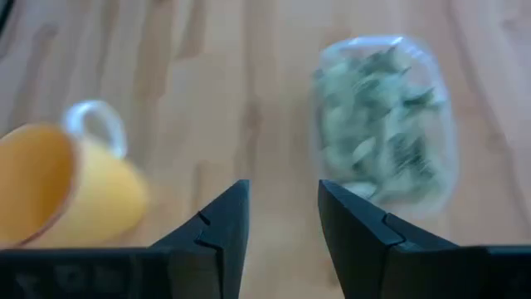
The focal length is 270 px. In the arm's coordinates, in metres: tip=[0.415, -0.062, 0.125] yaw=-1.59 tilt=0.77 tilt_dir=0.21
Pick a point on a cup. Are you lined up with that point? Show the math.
Cup: at (75, 189)
Spot straight below the gripper: (309, 227)
Offset right in the picture ≈ -0.139 m
Offset up in the picture ≈ 0.015 m
Picture right, in the arm's axes = (cos(yaw), sin(yaw)) = (cos(-1.59), sin(-1.59)) = (-0.019, -1.000)
Picture up, in the arm's axes = (-sin(yaw), cos(yaw)) = (1.000, -0.019)
Move = offset right × picture right + offset up × picture up = -0.139 × (-0.019, -1.000) + 0.015 × (1.000, -0.019) = (0.018, 0.139) m
Goal = tip + move = (0.415, -0.062) + (0.018, 0.139) = (0.433, 0.077) m
Distance to move = √(0.018² + 0.139²) = 0.140 m
Lined up (within 0.02 m)? 0.140 ≥ 0.02, so no
